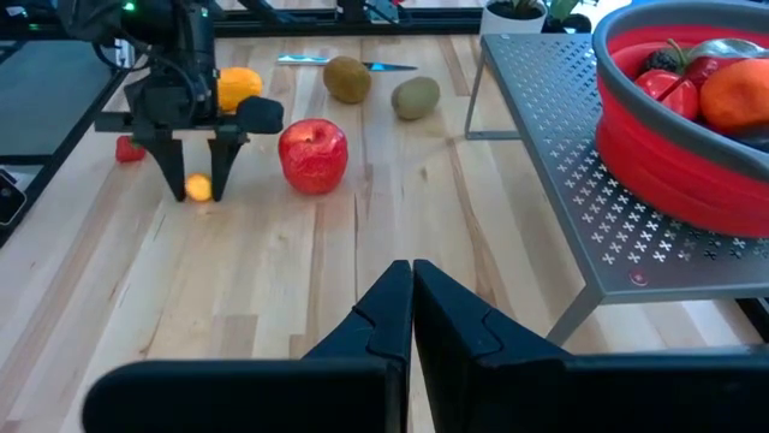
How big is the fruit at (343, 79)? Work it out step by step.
Actual span: about 6.7 cm
Edge pixels: (323, 79), (370, 79)
Span in the image = 370 - 323 = 47 px
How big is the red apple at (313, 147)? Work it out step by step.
Actual span: about 8.0 cm
Edge pixels: (313, 119), (313, 194)
Span in the image = 194 - 119 = 75 px
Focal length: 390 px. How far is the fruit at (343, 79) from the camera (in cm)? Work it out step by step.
Depth = focal length * actual span / span in the image = 390 * 6.7 / 47 = 55.6 cm
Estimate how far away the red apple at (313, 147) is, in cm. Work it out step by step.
Depth = focal length * actual span / span in the image = 390 * 8.0 / 75 = 41.6 cm
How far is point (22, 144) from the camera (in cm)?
50.1
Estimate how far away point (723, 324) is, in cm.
35.0
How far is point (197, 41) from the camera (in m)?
0.38
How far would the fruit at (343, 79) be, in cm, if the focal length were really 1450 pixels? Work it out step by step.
Depth = focal length * actual span / span in the image = 1450 * 6.7 / 47 = 206.7 cm
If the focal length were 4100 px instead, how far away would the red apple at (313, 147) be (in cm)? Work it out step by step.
Depth = focal length * actual span / span in the image = 4100 * 8.0 / 75 = 437.3 cm
